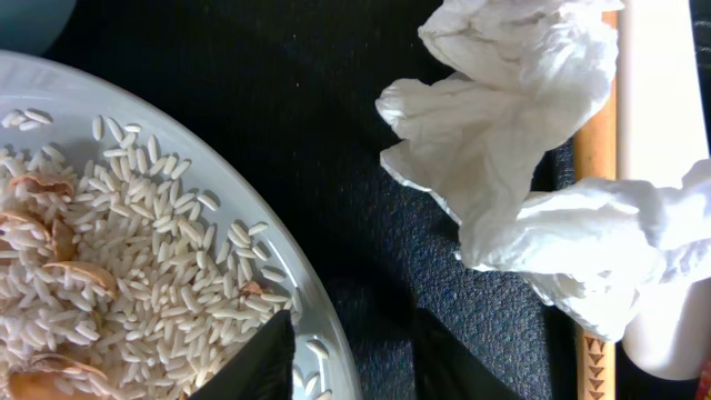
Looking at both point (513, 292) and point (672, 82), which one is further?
point (513, 292)

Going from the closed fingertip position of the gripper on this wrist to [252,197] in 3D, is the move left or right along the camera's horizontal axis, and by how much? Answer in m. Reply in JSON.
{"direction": "left", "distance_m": 0.026}

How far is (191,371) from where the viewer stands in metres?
0.097

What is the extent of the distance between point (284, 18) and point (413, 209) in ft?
0.195

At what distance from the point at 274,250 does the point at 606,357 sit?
0.285ft

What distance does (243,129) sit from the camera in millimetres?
97

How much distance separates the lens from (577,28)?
2.41 inches

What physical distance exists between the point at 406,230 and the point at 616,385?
6.6 centimetres

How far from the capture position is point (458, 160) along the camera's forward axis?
0.224ft

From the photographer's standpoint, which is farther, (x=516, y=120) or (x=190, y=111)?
(x=190, y=111)

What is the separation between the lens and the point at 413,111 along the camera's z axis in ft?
0.243

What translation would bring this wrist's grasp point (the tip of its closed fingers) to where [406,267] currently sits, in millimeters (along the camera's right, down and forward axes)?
(14, -16, 3)

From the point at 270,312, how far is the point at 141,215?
4.4 centimetres

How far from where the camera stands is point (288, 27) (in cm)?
9.2

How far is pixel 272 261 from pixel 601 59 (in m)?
0.085

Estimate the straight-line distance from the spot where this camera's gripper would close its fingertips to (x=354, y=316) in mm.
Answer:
7

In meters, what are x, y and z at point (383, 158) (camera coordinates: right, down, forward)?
(0.006, -0.010, 0.083)

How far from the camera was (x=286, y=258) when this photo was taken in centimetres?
9.7

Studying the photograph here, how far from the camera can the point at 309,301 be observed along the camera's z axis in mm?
97

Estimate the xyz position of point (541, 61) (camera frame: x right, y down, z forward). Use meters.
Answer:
(0.033, -0.025, 0.063)

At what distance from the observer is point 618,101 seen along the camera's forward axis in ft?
0.251

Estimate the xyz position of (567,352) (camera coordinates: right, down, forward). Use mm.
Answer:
(57, 41, 97)

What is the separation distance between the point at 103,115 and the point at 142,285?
0.047m

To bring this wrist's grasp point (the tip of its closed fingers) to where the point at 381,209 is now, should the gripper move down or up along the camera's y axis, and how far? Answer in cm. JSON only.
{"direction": "up", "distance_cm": 3.1}
